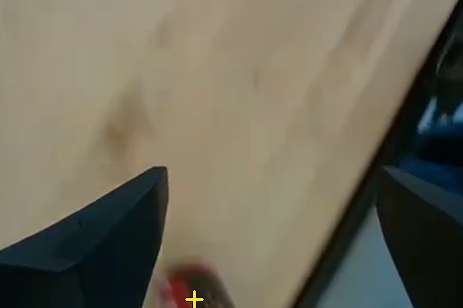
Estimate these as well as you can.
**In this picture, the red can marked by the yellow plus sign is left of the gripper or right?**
left

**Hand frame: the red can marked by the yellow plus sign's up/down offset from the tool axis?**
16.3 centimetres down

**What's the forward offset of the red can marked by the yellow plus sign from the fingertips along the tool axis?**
11.7 centimetres

